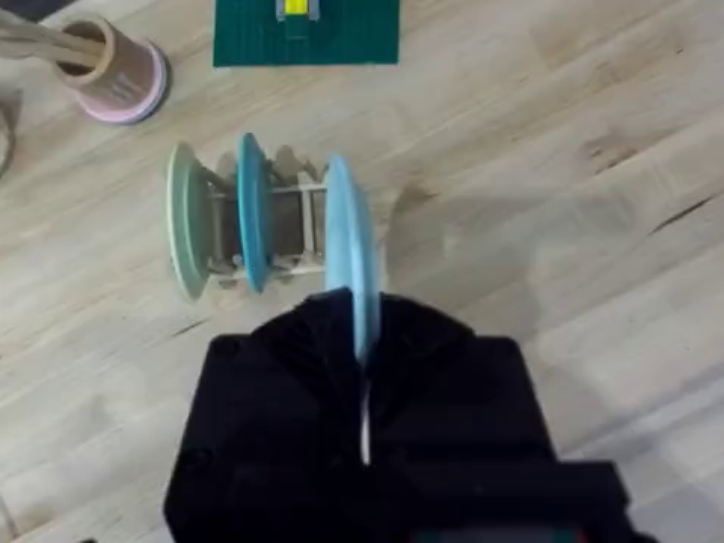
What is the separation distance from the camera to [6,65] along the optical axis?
0.498 metres

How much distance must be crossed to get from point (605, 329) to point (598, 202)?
3.93 inches

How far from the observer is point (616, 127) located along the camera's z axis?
440 millimetres

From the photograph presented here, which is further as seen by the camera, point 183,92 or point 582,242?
point 183,92

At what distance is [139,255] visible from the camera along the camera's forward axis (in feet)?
1.553

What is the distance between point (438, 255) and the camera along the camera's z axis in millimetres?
448

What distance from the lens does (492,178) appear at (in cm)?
44.7

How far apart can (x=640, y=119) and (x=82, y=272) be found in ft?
1.580

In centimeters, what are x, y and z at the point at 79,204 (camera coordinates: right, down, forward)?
(-24.8, -5.9, 48.2)

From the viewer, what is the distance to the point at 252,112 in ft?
1.548

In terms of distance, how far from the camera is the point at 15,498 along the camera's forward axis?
46.9cm

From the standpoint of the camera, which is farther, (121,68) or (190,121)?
(190,121)

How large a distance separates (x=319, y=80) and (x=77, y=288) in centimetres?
27.5

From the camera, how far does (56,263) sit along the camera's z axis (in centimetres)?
48.0

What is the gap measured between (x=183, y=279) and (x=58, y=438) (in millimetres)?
223

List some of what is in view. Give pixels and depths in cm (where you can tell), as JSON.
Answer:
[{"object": "pale green plate", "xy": [186, 219], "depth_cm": 35.8}, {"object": "dish rack", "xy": [279, 227]}, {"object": "blue plate", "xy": [251, 211], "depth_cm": 34.6}]

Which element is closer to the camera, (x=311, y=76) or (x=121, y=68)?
(x=121, y=68)

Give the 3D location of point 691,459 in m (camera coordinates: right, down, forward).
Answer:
(0.247, 0.141, 0.418)
